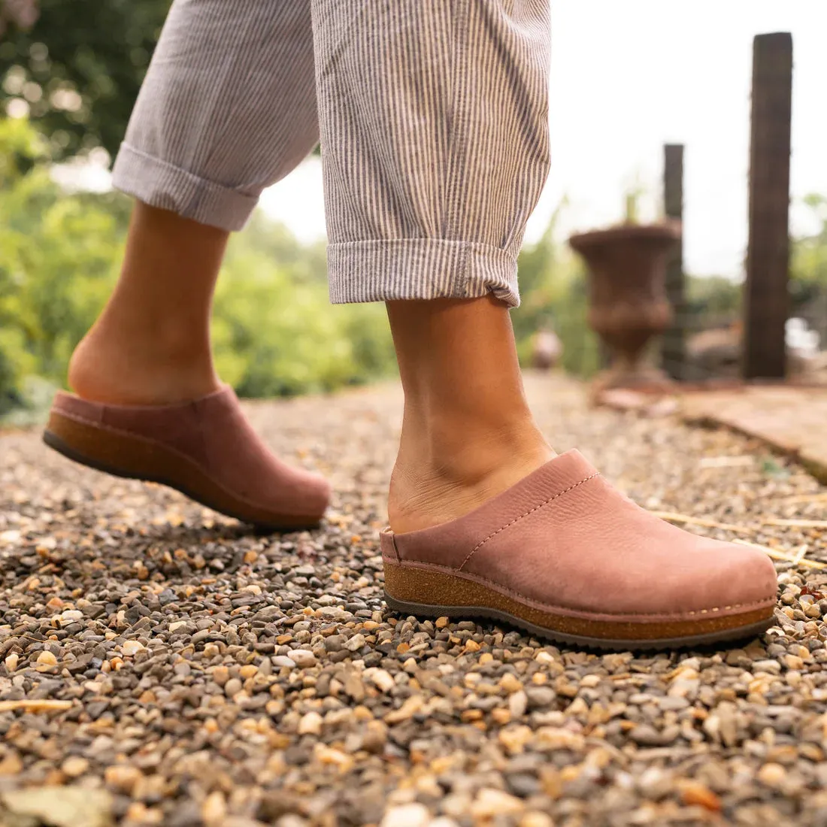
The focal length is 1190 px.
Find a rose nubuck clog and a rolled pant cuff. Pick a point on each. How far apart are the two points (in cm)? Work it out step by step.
Rose nubuck clog: at (582, 567), depth ~ 77.9 cm
Rolled pant cuff: at (420, 271), depth ~ 75.9 cm
Offset across the image ~ 21.8 cm
Depth offset = 77.9 - 75.9 = 2.0 cm
Distance = sqrt(offset across the image**2 + depth offset**2) = sqrt(21.8**2 + 2.0**2) = 21.9 cm
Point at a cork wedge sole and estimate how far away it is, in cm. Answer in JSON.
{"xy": [560, 626], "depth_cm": 77.8}
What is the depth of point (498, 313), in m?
0.81
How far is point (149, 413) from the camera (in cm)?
104.8
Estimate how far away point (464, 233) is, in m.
0.77
